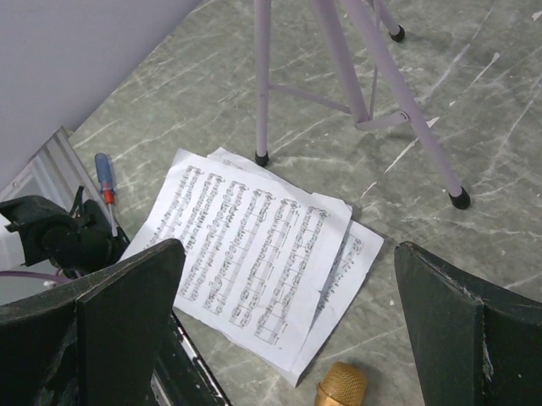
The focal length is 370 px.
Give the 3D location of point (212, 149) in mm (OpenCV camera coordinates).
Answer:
(-90, -84, 581)

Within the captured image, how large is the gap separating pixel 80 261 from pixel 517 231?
558 millimetres

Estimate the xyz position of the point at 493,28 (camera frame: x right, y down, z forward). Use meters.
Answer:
(0.292, -0.230, 0.454)

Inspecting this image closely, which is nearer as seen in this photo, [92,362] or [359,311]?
[92,362]

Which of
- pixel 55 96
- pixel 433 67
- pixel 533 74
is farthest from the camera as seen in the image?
pixel 55 96

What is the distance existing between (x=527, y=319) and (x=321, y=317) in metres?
0.39

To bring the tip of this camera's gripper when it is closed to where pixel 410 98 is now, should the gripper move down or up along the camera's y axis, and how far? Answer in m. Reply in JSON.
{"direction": "up", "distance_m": 0.108}

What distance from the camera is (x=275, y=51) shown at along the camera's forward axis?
1.924 ft

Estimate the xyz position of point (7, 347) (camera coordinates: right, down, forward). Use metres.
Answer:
(-0.044, 0.024, 0.066)

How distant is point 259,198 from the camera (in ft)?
1.69

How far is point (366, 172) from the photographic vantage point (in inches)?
18.38

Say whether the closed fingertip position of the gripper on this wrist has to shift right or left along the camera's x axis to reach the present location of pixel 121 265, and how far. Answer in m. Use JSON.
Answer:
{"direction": "left", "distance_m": 0.053}

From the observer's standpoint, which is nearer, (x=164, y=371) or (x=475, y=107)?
(x=475, y=107)

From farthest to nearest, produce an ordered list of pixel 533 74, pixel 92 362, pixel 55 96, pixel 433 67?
pixel 55 96
pixel 433 67
pixel 533 74
pixel 92 362

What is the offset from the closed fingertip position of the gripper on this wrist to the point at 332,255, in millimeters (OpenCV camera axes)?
(67, 46, 289)

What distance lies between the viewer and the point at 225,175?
548 mm

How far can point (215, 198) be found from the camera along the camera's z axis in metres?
0.55

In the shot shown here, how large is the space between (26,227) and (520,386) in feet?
1.72

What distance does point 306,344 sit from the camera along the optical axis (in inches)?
16.71

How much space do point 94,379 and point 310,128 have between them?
464mm

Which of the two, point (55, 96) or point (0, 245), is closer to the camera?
point (0, 245)

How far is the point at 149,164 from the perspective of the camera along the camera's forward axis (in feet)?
2.05

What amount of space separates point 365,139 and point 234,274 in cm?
25.0

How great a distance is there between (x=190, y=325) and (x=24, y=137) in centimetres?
49.9

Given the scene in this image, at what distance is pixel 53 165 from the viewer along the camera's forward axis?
71.9 cm

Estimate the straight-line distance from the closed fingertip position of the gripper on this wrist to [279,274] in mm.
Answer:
328

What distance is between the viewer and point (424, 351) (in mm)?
110
